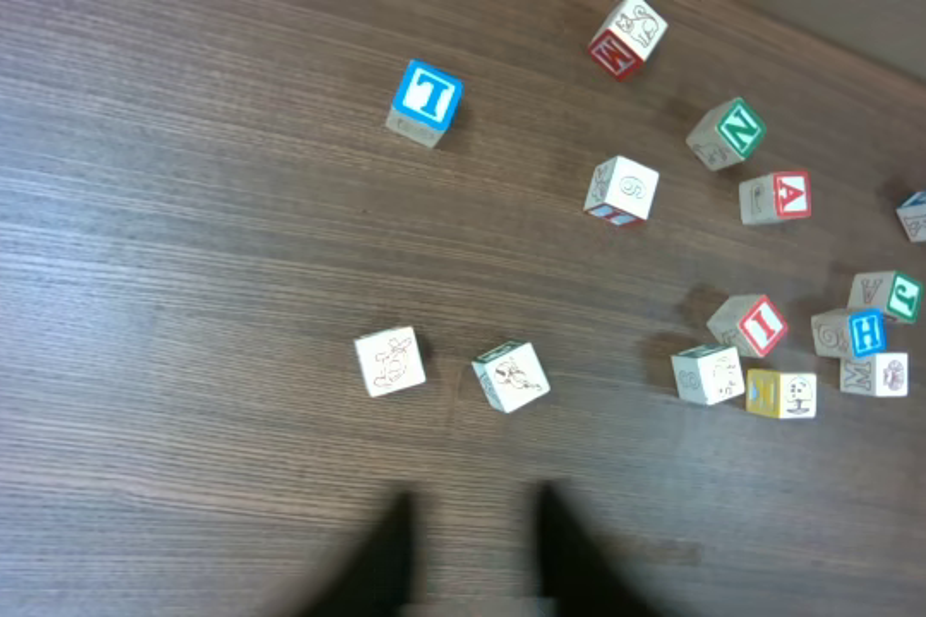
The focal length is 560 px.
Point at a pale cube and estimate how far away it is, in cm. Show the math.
Pixel: (705, 365)
Opposite edges: (677, 380), (739, 368)
Size in the image = √((739 - 677)² + (380 - 368)²) = 63 px
True size ≈ 3.8 cm
Distance from the camera = focal length × true size / size in the image = 560 × 3.8 / 63 = 33.8 cm
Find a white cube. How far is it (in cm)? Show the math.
Pixel: (388, 352)
Opposite edges: (382, 331), (399, 390)
Size in the image = √((399 - 382)² + (390 - 331)²) = 61 px
True size ≈ 3.2 cm
Distance from the camera = focal length × true size / size in the image = 560 × 3.2 / 61 = 29.4 cm
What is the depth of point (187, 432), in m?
0.29
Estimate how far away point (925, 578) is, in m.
0.43
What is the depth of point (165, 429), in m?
0.28
